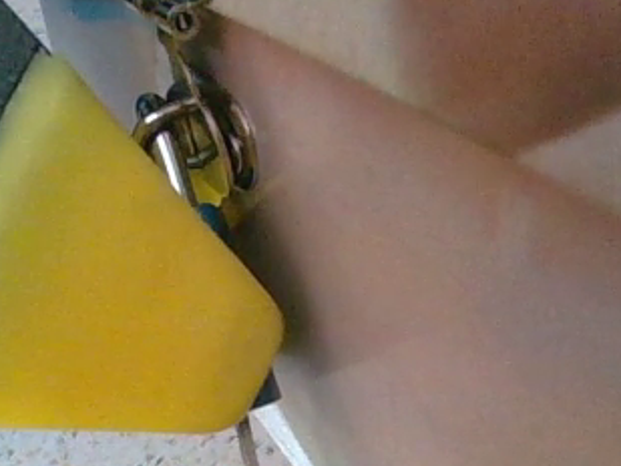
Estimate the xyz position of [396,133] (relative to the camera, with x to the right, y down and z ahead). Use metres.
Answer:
(0.007, -0.008, 0.066)

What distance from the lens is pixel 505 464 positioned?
6.6cm

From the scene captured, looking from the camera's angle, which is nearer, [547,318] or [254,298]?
[547,318]

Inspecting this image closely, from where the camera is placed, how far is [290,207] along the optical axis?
0.09 m

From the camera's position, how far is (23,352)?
0.07 meters

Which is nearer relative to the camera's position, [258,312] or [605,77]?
[605,77]

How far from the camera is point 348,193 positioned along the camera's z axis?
7.5 centimetres

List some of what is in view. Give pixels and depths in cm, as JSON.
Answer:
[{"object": "padlock", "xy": [201, 145], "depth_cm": 9.3}, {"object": "pink tin", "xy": [593, 318], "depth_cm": 5.3}]

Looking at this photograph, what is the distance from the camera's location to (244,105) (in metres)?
0.09

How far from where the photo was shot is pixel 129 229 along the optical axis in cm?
7.2

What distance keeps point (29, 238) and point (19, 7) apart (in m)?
0.44

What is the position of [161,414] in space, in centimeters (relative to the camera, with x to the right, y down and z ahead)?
(-1.5, 1.8, 7.8)

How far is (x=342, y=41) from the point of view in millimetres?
63

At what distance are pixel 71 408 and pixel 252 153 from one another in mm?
35

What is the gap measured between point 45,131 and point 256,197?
1.23 inches

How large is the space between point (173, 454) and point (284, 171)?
0.17m

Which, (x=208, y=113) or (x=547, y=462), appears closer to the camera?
(x=547, y=462)

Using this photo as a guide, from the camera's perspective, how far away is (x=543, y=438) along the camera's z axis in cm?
6.1
